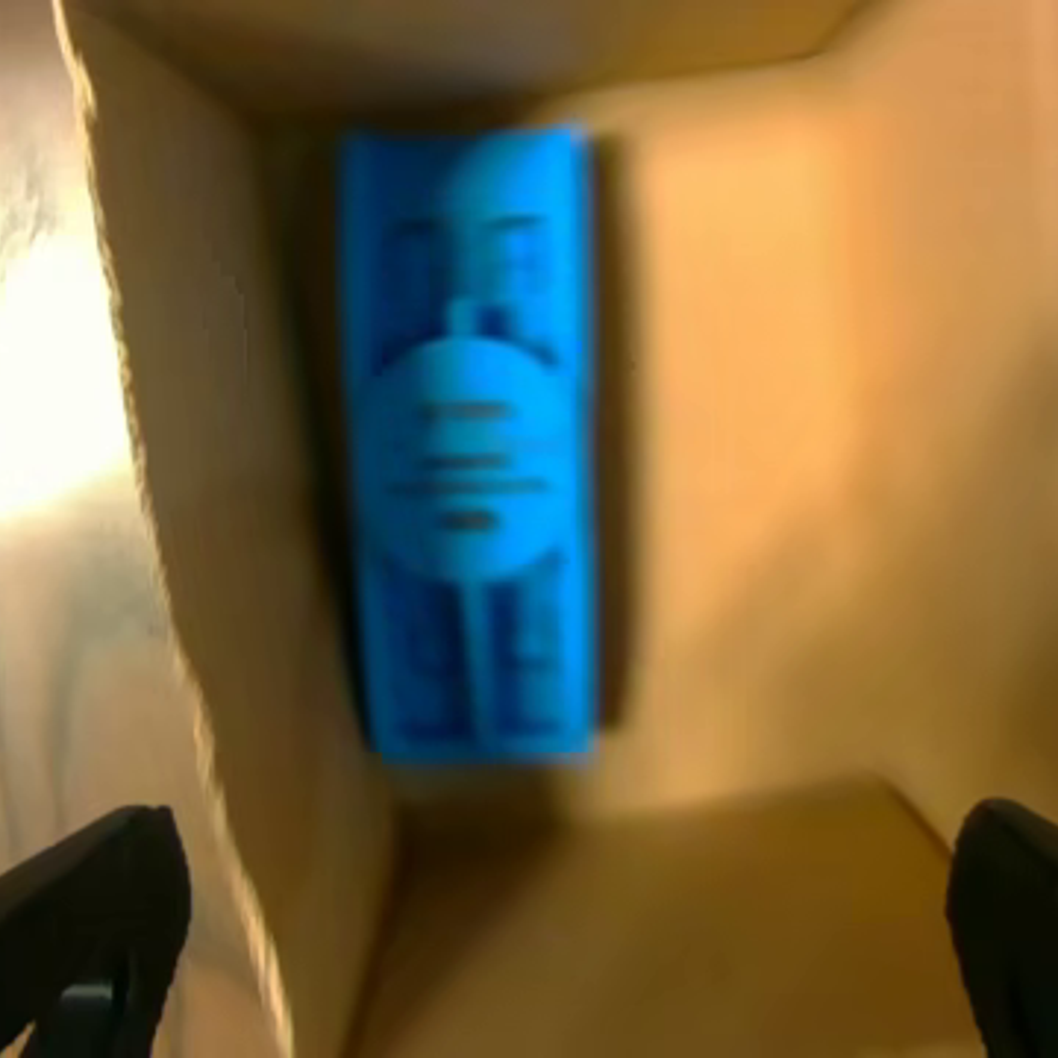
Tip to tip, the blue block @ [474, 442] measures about 5.6 inches.
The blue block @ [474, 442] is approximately 2.1 inches in width.
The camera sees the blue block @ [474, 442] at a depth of 8.1 inches.
